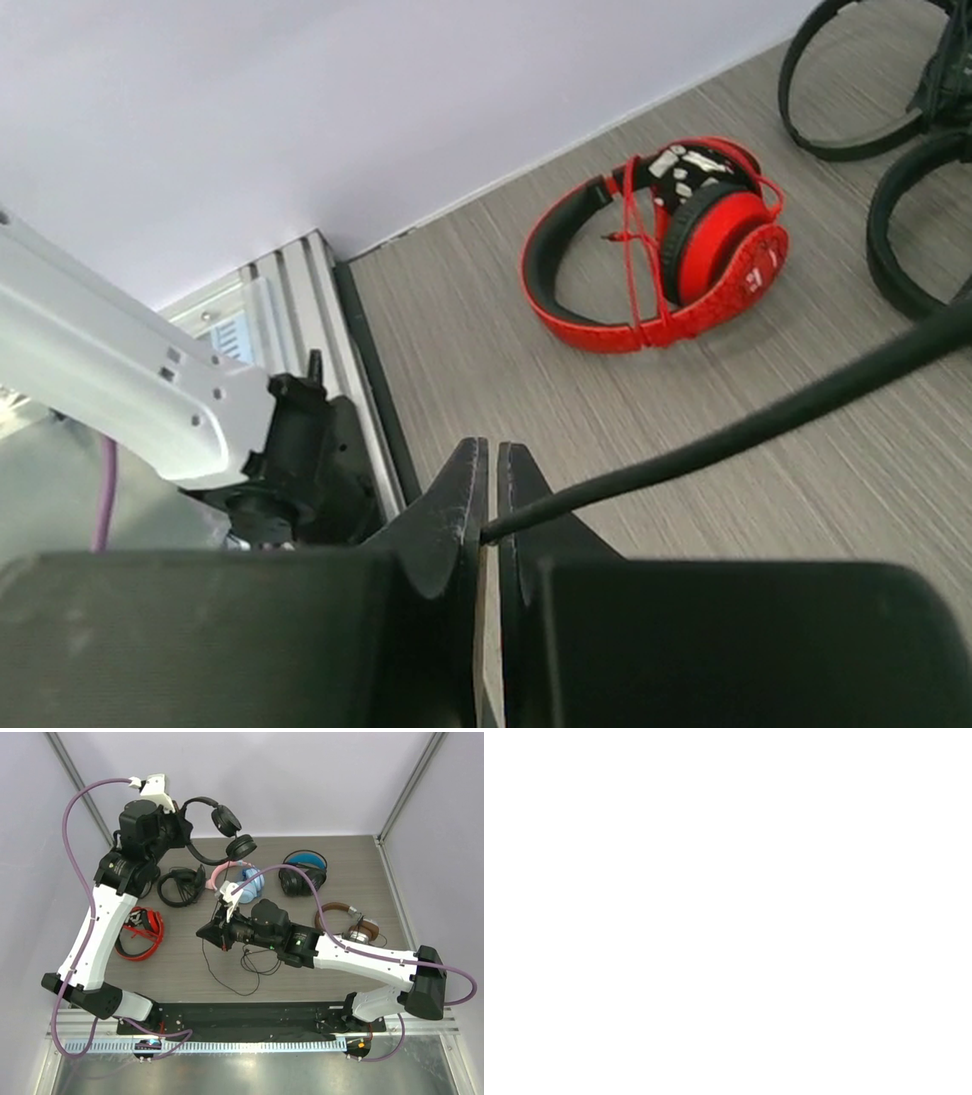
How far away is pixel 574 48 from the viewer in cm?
61.5

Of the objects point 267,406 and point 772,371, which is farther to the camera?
point 772,371

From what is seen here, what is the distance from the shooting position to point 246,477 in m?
0.35

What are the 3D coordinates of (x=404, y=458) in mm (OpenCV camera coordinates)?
(-62, 72, 507)

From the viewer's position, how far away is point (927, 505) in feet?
1.22

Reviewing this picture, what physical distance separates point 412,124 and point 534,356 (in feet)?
0.86

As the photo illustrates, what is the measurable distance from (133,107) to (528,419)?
401mm

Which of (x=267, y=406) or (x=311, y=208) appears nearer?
(x=267, y=406)

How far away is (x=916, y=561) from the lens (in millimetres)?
357

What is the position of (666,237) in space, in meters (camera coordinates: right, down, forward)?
(0.119, -0.084, 0.439)

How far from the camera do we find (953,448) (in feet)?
1.25

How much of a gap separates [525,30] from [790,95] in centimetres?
23.8

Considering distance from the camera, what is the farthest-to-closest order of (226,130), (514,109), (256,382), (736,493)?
(514,109)
(226,130)
(736,493)
(256,382)

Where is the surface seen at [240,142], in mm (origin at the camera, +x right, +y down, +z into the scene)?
(-213, -193, 589)

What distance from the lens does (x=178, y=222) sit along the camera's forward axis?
627mm

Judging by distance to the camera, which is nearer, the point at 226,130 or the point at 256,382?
the point at 256,382

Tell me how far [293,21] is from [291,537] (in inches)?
15.61

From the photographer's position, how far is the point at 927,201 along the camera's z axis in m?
0.47

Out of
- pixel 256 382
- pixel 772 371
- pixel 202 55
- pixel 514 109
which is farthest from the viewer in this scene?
pixel 514 109

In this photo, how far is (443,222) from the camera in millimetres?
630

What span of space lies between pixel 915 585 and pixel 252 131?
633 millimetres

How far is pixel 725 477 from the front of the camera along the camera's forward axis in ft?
1.37

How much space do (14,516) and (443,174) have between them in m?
0.51
